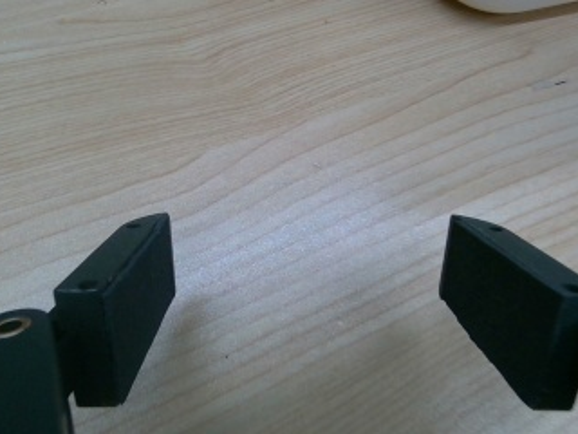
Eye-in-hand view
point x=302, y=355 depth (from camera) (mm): 109
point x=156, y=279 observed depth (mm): 83
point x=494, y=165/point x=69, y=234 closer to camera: point x=69, y=234
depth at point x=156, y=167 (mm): 135
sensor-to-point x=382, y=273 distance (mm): 122
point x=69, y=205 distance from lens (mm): 125
